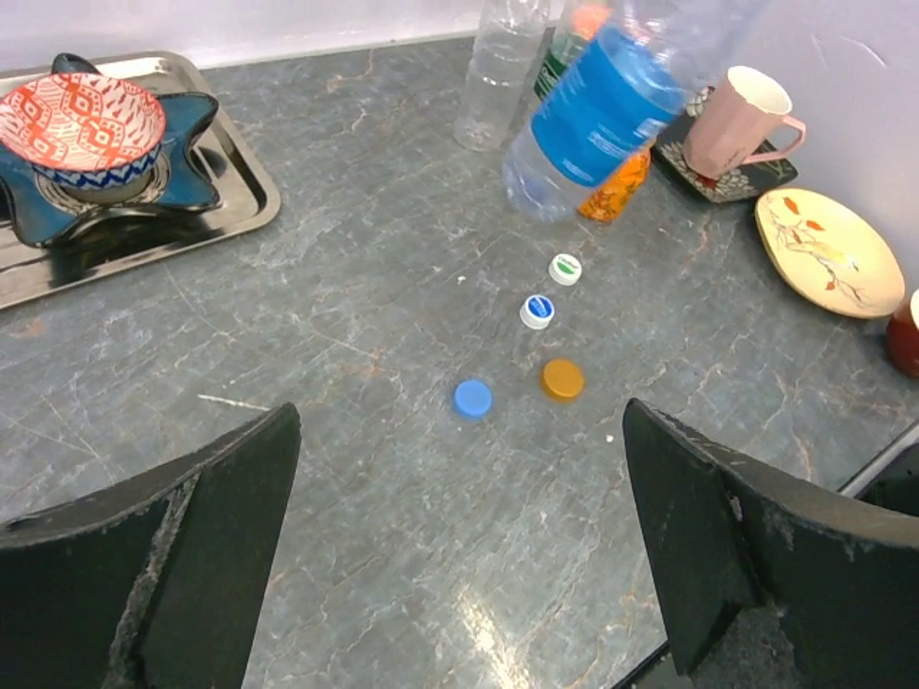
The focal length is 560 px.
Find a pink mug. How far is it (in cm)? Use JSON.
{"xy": [751, 104], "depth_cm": 60.9}
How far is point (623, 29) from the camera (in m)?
0.30
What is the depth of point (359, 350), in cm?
48.0
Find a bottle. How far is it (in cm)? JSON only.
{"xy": [511, 27], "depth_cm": 52.2}
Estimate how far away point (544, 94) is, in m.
0.62
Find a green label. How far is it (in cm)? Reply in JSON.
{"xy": [543, 78], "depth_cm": 61.7}
